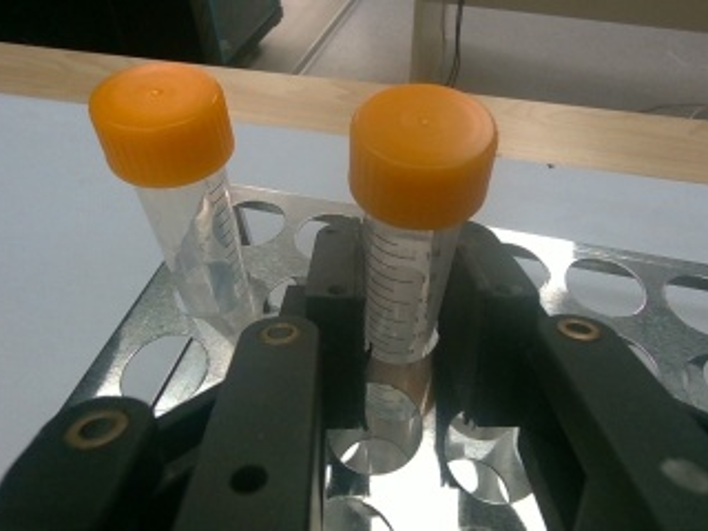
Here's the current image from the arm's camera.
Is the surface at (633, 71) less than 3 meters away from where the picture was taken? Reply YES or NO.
YES
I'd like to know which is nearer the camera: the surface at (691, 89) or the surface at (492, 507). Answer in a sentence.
Between the surface at (691, 89) and the surface at (492, 507), the one that comes first in depth is the surface at (492, 507).
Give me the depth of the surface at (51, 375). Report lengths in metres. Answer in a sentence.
The z-distance from the camera to the surface at (51, 375) is 0.19 meters.
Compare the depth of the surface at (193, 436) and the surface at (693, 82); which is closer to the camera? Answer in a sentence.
The nearer to the camera, of the surface at (193, 436) and the surface at (693, 82), is the surface at (193, 436).
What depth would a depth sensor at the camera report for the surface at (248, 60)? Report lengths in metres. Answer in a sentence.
From where the picture was taken, the surface at (248, 60) is about 1.82 meters away.
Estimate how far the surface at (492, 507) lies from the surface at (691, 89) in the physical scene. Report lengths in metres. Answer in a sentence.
As the crow flies, the surface at (691, 89) to the surface at (492, 507) is 2.08 meters.
